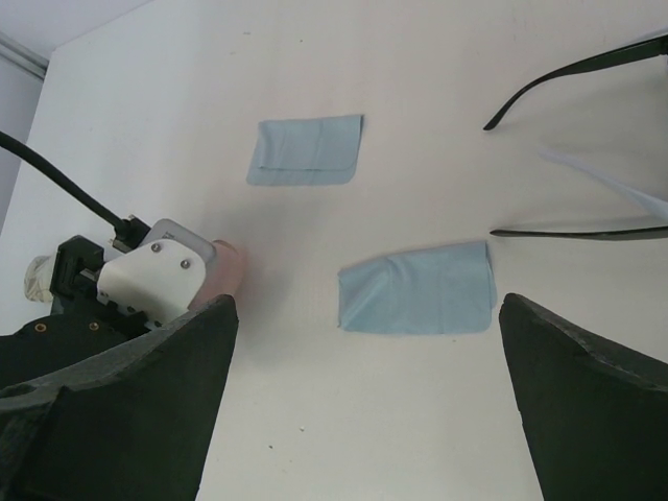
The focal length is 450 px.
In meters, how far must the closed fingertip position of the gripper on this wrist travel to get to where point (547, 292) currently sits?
0.226

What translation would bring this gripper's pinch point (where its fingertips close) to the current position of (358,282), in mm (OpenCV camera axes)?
(11, 11, 253)

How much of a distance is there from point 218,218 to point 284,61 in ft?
0.666

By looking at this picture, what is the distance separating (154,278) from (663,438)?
0.872 feet

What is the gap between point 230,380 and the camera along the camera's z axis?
44.4 centimetres

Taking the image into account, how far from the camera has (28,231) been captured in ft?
2.333

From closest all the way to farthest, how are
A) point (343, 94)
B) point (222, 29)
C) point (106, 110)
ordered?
point (343, 94) → point (222, 29) → point (106, 110)

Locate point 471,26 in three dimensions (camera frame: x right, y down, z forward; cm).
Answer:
(13.3, -21.6, 42.1)

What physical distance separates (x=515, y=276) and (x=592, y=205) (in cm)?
7.8

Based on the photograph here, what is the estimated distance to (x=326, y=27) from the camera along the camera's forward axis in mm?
520

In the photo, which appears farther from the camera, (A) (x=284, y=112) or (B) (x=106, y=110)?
(B) (x=106, y=110)

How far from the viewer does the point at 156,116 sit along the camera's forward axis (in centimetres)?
63.6

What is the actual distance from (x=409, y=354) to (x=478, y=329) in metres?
0.060

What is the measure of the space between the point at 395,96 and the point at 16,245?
2.035 ft

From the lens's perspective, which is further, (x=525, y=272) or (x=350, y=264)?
(x=350, y=264)

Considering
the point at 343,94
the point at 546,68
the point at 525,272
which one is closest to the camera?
the point at 525,272

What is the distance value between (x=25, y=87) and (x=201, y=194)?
0.585 meters

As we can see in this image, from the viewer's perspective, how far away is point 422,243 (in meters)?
0.382

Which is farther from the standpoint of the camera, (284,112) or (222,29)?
(222,29)

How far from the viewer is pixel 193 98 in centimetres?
60.5

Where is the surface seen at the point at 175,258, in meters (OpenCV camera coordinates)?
(-0.095, 0.005, 0.280)

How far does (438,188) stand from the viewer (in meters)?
0.389

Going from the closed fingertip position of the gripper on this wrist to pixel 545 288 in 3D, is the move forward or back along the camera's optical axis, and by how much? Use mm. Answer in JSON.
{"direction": "forward", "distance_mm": 172}

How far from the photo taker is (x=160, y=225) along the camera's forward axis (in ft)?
0.940

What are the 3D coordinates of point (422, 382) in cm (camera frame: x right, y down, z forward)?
(7.0, 10.4, 34.9)

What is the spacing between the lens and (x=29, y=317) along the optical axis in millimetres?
641

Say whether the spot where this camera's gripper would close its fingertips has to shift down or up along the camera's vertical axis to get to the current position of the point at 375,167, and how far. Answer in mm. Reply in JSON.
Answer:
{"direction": "up", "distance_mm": 97}
